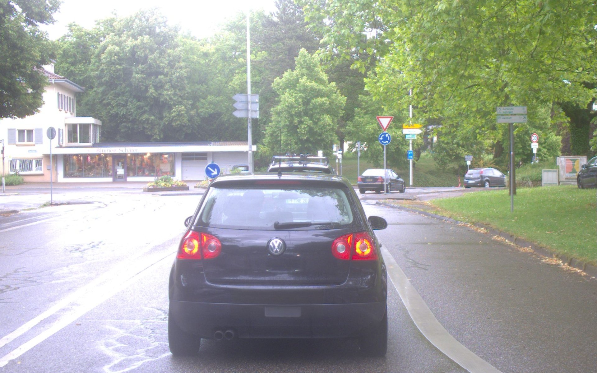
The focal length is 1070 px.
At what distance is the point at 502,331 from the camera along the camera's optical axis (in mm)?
10171

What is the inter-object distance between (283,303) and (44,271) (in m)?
8.89

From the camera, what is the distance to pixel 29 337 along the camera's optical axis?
960 centimetres

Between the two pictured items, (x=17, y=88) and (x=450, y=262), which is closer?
(x=450, y=262)

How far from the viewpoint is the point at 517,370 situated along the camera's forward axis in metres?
8.23

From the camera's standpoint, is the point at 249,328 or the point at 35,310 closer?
the point at 249,328

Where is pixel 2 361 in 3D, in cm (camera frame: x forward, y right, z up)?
(841, -232, -140)

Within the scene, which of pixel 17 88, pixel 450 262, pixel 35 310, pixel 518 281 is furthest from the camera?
pixel 17 88

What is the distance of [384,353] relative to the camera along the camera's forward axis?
8.22 meters

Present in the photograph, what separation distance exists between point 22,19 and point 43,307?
30569 mm

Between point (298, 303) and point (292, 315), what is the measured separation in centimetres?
10

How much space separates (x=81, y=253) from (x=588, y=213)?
522 inches

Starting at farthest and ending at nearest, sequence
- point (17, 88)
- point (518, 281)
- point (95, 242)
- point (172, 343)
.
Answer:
point (17, 88) > point (95, 242) > point (518, 281) > point (172, 343)

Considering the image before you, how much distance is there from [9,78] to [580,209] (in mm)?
21866

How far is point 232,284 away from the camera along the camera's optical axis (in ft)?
25.4

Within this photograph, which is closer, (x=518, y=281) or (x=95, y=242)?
(x=518, y=281)

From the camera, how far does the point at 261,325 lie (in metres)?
7.71

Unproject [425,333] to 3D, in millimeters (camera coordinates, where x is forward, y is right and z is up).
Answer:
(9888, 1199, -1385)

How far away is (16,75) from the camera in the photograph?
4089cm

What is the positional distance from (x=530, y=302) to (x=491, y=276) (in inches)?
122

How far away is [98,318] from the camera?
35.8 feet

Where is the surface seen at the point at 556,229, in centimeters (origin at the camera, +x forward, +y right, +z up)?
(2277, 555, -99)

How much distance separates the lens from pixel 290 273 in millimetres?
7723
